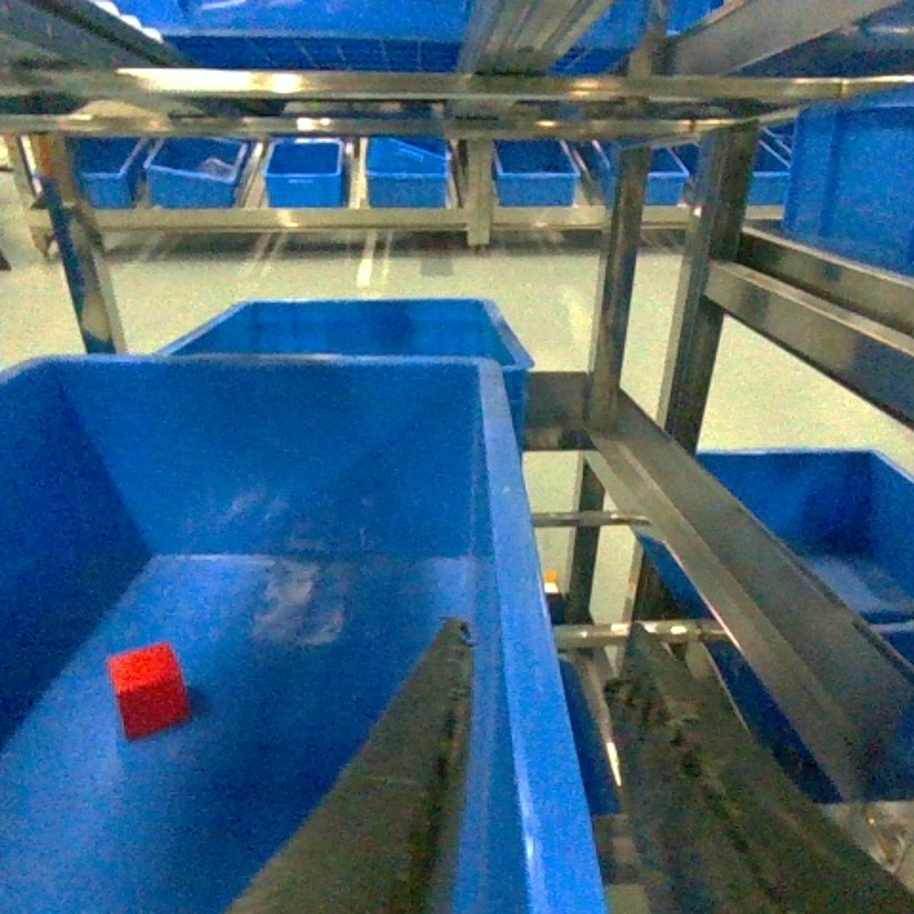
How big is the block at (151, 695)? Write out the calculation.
Real span ≈ 4.9 cm
Edges: (139, 648), (160, 729)
Apparent span = √((160 − 139)² + (729 − 648)²) = 84 px
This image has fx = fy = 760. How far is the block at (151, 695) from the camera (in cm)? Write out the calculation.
Depth = focal length × real span ÷ apparent span = 760 × 4.9 ÷ 84 = 44.3 cm
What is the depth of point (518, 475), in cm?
37.6
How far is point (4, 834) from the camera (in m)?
0.381
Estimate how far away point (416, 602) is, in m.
0.574
